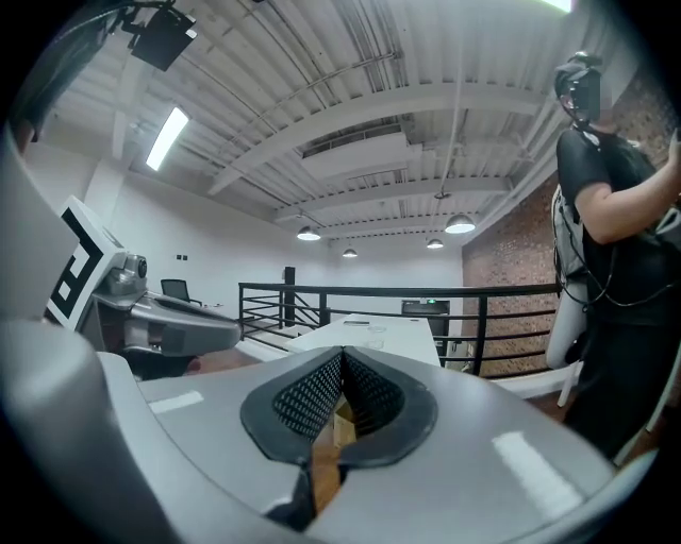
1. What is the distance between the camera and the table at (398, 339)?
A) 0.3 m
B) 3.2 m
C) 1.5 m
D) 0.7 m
D) 0.7 m
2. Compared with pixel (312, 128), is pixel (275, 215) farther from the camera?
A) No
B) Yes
B) Yes
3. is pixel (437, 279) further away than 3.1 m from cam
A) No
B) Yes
B) Yes
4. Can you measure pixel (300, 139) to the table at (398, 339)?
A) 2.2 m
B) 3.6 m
A) 2.2 m
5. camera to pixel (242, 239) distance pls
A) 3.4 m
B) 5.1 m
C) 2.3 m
A) 3.4 m
